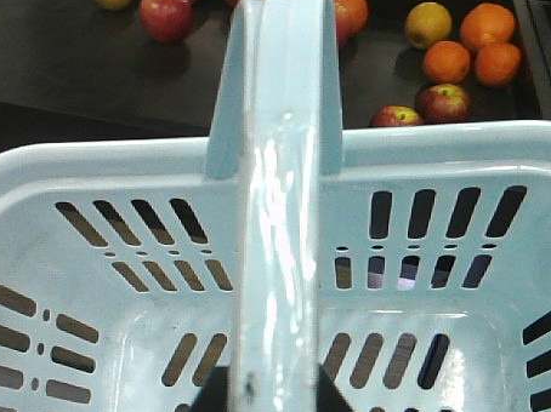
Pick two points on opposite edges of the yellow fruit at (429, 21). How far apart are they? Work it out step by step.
Physical size ≈ 8.7 cm
Opposite edges: (405, 35), (448, 12)
Size in the image = √((448 - 405)² + (35 - 12)²) = 49 px
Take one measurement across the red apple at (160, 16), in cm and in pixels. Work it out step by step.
Physical size ≈ 9.5 cm
Opposite edges: (140, 16), (192, 16)
Size in the image = 192 - 140 = 52 px
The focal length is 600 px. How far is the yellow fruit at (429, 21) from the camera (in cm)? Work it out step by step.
Depth = focal length × physical size / size in the image = 600 × 8.7 / 49 = 106.5 cm
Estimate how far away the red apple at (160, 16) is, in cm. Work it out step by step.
Depth = focal length × physical size / size in the image = 600 × 9.5 / 52 = 109.6 cm
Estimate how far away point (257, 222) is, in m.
0.102
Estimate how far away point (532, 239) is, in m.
0.253
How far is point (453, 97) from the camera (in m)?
0.845
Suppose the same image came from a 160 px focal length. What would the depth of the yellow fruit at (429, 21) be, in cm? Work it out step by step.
Depth = focal length × physical size / size in the image = 160 × 8.7 / 49 = 28.4 cm
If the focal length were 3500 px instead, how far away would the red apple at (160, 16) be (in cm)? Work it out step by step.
Depth = focal length × physical size / size in the image = 3500 × 9.5 / 52 = 639.4 cm
